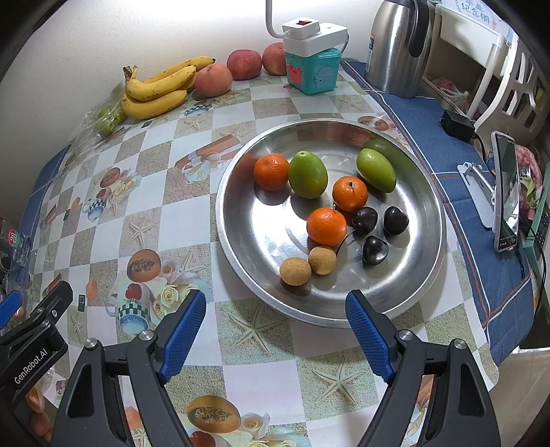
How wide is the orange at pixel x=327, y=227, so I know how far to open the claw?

Close to 3.5 cm.

